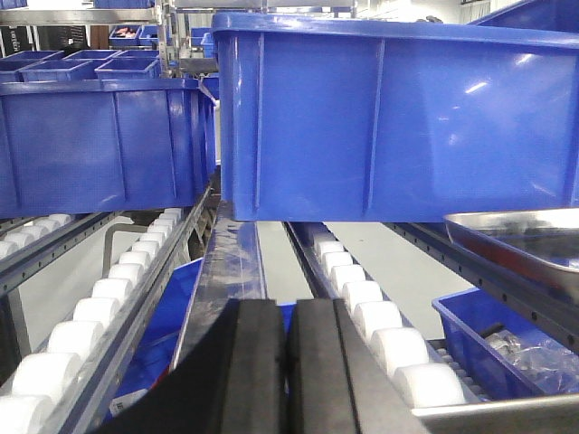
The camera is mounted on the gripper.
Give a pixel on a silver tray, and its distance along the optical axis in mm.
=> (x=526, y=242), 356mm
